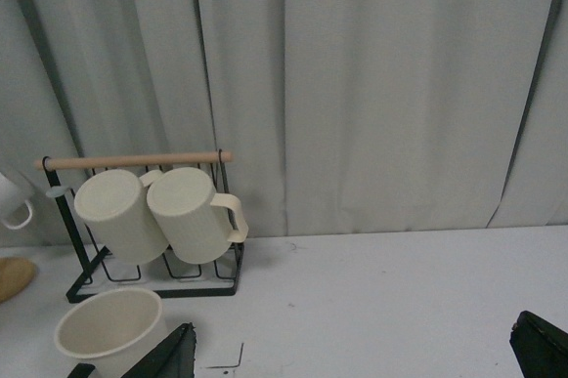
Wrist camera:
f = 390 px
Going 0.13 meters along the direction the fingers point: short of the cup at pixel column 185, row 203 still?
Yes.

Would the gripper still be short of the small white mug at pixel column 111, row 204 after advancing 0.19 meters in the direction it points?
Yes.

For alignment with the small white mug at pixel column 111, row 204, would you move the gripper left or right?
Left.

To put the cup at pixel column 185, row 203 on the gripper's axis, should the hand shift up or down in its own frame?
Down.

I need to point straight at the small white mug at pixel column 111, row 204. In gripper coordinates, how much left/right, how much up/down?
0.221 meters to the left / 0.110 meters down.

